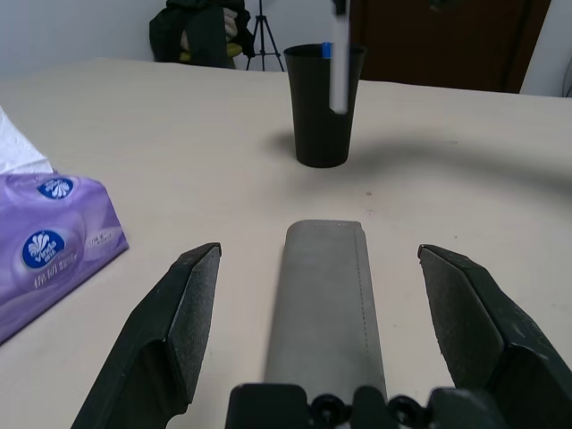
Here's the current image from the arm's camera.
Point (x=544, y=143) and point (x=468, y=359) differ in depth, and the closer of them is point (x=468, y=359).
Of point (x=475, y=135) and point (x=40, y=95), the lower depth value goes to point (x=475, y=135).
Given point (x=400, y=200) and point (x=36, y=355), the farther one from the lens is point (x=400, y=200).
